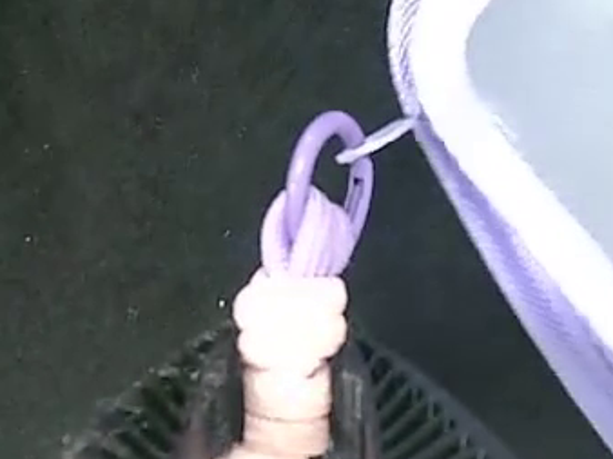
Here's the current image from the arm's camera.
<question>What depth does the camera see pixel (35, 109) at?</question>
<answer>22.1 cm</answer>
<question>Would you say pixel (365, 302) is behind pixel (236, 452), depth-wise, from the camera's view?</question>
<answer>yes</answer>
<question>Is pixel (260, 389) set back farther from the camera than pixel (349, 106)?</question>
<answer>no</answer>
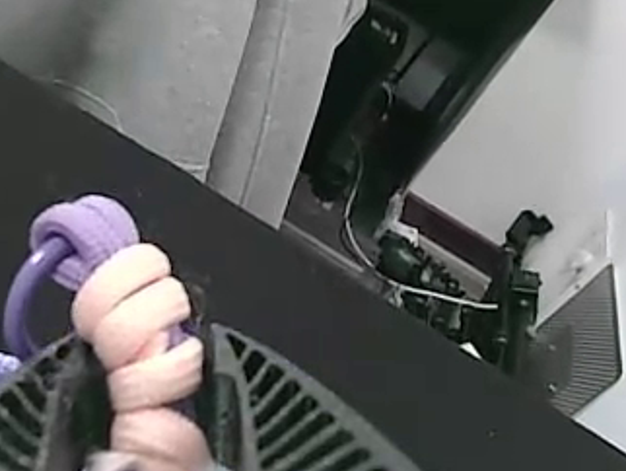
<question>What depth does the camera see pixel (139, 41) at?</question>
<answer>66.6 cm</answer>
<question>Would you say pixel (457, 18) is behind pixel (148, 462), depth-wise, from the camera's view?</question>
<answer>yes</answer>
<question>Is pixel (438, 88) set back farther from the camera than pixel (315, 468)?</question>
<answer>yes</answer>
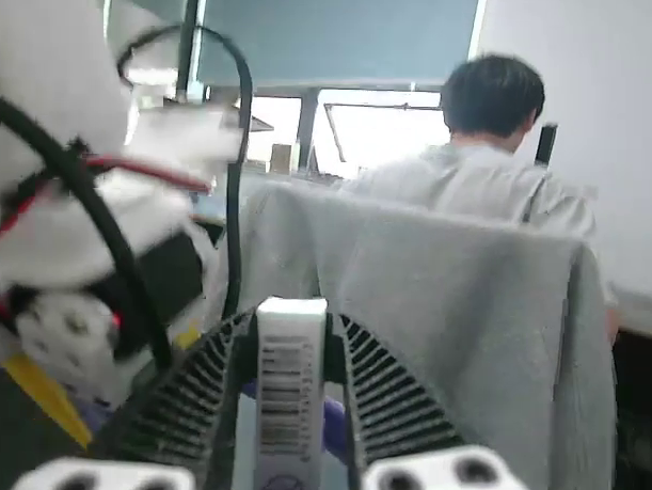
<question>What depth does the camera see pixel (332, 41) at?</question>
<answer>227.2 cm</answer>
<question>Would you say pixel (349, 53) is behind pixel (565, 162), depth-wise, from the camera's view?</question>
<answer>yes</answer>
<question>Is pixel (345, 8) set back farther from the camera than pixel (497, 42)?</question>
<answer>yes</answer>
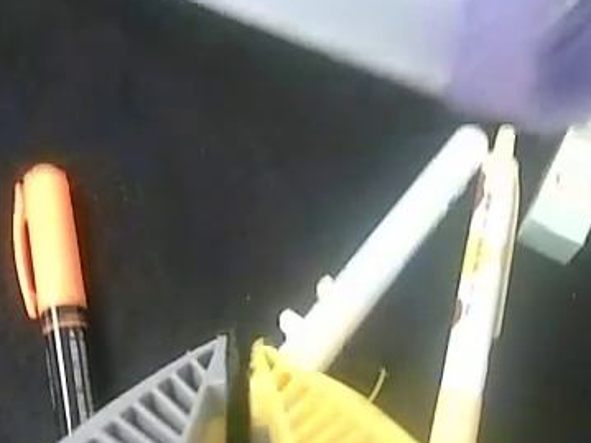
<question>What depth does the camera see pixel (50, 124) at?</question>
<answer>24.0 cm</answer>
